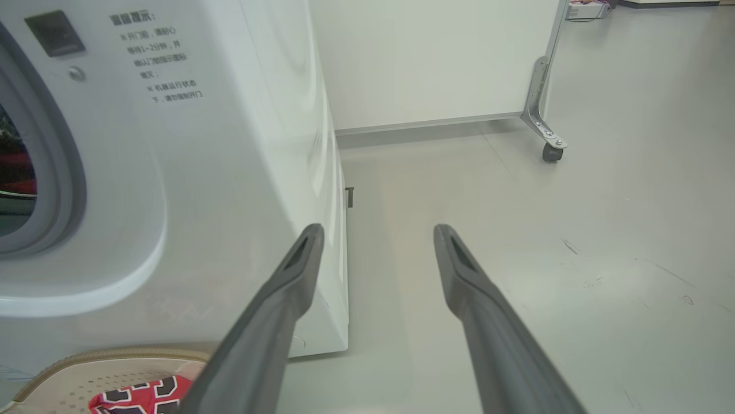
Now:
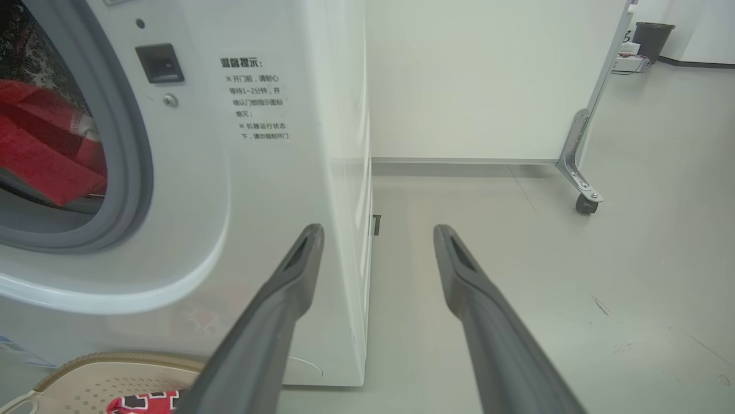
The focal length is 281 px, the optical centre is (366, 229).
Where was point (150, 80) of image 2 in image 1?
[50, 54]
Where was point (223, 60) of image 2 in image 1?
[112, 17]
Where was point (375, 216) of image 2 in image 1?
[348, 189]
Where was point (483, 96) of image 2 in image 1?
[441, 53]
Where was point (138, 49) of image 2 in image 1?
[28, 20]
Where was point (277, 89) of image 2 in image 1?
[176, 43]
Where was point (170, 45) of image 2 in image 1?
[61, 11]
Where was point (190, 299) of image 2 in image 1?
[151, 286]
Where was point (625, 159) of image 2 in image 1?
[589, 104]
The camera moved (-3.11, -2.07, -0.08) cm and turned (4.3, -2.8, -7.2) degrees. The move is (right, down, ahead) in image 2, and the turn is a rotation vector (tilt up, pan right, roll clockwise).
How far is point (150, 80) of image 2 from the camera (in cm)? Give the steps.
In image 1: (50, 54)
Lens distortion: too large to triangulate
Depth by eye ≈ 17.6 cm
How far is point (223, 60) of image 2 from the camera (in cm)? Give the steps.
In image 1: (112, 17)
Lens distortion: too large to triangulate
Depth by eye ≈ 15.2 cm
